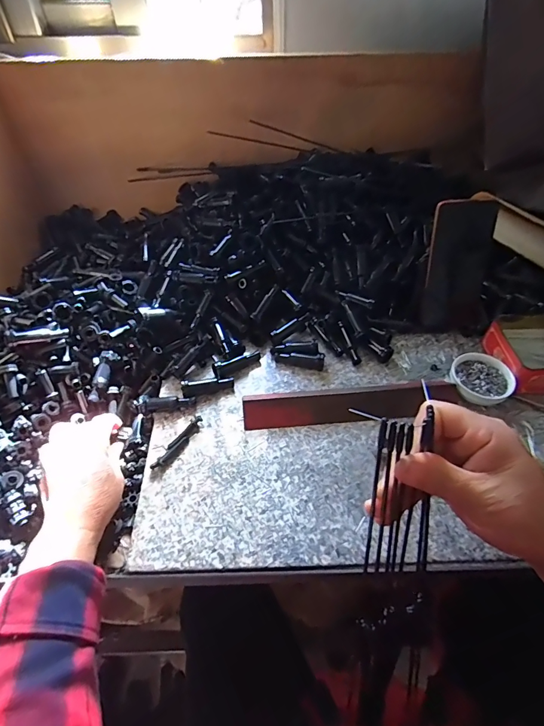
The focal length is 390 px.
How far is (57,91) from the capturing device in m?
0.591

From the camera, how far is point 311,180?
60.7cm

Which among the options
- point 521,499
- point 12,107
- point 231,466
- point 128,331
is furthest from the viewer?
point 12,107

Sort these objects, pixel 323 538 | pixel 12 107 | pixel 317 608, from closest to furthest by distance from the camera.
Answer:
pixel 323 538
pixel 12 107
pixel 317 608

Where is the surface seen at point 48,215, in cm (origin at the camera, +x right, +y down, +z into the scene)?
(-40.2, -26.4, 69.5)

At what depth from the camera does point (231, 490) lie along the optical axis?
0.417 metres

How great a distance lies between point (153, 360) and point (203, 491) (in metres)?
0.196

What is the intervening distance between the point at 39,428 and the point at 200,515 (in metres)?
0.220

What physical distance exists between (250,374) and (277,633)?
31.4 centimetres

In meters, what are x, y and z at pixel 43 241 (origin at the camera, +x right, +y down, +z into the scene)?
(-0.402, -0.213, 0.684)

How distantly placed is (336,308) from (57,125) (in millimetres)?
533

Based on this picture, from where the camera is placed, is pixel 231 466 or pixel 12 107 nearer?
pixel 231 466

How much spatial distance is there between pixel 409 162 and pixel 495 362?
1.141 ft

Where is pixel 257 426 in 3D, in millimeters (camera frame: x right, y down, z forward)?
(-18, 75, 463)

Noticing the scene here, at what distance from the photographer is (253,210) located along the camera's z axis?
2.015 ft

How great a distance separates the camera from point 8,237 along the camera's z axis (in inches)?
24.02

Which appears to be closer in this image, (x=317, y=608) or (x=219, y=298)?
(x=219, y=298)

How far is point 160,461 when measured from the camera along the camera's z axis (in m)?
0.431

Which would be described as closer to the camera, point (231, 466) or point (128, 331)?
point (231, 466)

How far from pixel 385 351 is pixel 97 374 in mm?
377

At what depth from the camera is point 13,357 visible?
1.523ft

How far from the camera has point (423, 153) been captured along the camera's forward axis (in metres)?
0.643

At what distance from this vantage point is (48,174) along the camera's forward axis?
2.194 feet
